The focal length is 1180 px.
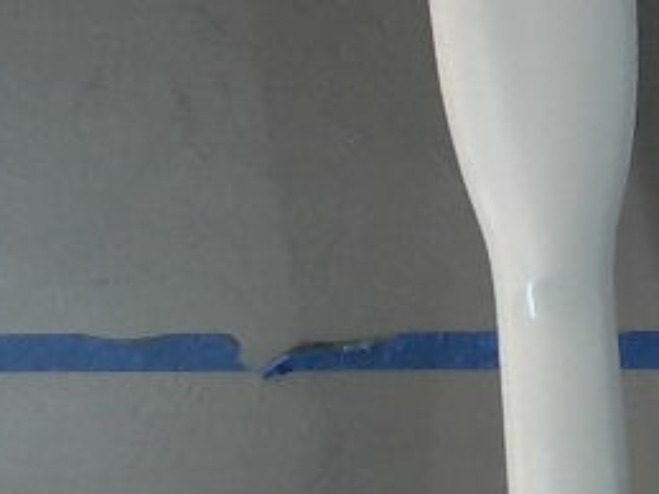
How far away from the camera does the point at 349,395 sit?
0.29m

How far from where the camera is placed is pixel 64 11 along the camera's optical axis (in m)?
0.28

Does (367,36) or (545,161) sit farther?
(367,36)

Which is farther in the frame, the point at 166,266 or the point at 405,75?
the point at 166,266

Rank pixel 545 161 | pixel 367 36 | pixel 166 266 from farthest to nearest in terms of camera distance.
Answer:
pixel 166 266 > pixel 367 36 > pixel 545 161

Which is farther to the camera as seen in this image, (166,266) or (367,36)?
(166,266)

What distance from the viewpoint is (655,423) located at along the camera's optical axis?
283 millimetres

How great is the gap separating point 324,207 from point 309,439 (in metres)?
0.06

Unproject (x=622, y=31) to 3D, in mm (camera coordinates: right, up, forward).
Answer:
(54, 39, 212)

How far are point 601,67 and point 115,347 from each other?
0.474ft

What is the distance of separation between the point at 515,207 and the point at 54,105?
118mm

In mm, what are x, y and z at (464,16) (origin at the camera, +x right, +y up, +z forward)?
(25, 43, 217)

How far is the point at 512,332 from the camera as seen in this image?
0.23 m

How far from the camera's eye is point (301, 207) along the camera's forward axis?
0.28 meters

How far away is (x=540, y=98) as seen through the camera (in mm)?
216

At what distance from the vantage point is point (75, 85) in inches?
11.10

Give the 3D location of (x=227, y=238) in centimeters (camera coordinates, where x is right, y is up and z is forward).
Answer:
(-2.4, 0.2, 28.6)

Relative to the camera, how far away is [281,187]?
281 mm

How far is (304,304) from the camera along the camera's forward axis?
0.944 ft

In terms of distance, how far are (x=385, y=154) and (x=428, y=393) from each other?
6.0 cm

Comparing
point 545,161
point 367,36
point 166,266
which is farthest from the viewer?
point 166,266

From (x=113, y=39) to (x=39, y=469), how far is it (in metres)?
0.11

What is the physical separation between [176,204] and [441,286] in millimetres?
66
